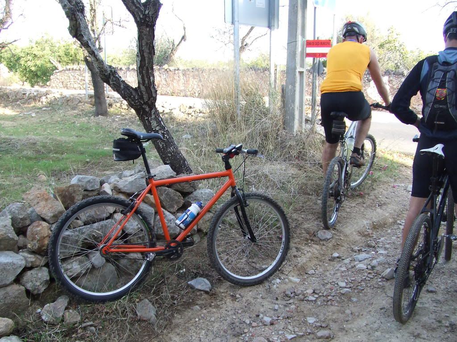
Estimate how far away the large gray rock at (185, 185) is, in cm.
368.6
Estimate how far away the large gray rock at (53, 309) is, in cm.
259.0
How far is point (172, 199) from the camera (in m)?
3.523
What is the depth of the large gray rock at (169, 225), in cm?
337.5
